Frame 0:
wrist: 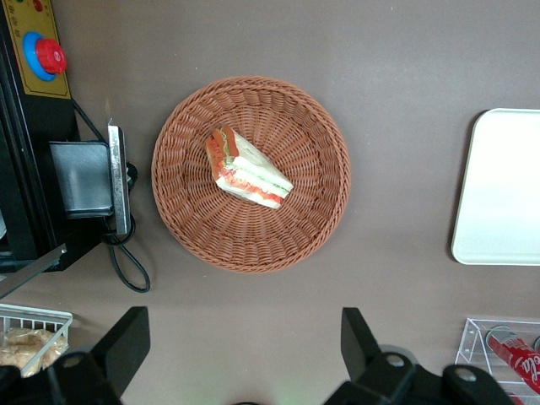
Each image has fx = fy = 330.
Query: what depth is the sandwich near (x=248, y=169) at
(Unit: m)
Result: 0.413 m.
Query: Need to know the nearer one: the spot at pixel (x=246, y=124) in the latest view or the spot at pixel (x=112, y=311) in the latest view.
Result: The spot at pixel (x=246, y=124) in the latest view.
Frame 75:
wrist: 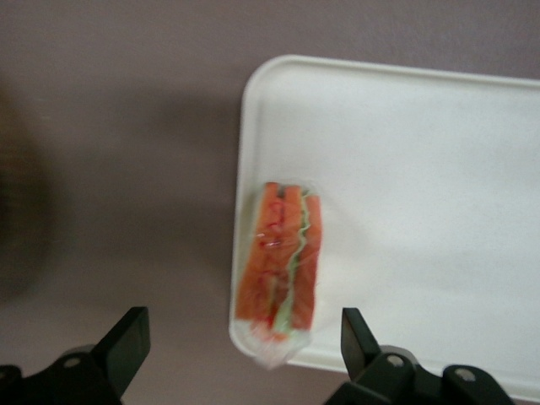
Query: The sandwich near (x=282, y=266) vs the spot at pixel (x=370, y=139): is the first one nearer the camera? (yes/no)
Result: Yes.
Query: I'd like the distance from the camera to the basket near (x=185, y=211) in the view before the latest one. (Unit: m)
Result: 0.524 m.
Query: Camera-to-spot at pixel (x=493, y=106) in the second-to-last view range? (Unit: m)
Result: 0.514 m.
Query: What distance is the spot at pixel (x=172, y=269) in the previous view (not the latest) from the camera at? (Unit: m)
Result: 0.576 m.
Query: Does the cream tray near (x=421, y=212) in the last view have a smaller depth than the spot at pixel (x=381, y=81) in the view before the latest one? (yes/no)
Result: Yes.
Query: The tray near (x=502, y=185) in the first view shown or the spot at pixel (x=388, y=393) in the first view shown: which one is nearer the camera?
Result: The spot at pixel (x=388, y=393) in the first view shown.
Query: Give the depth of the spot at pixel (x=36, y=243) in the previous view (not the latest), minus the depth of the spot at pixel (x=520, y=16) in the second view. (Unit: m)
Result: 0.195 m.
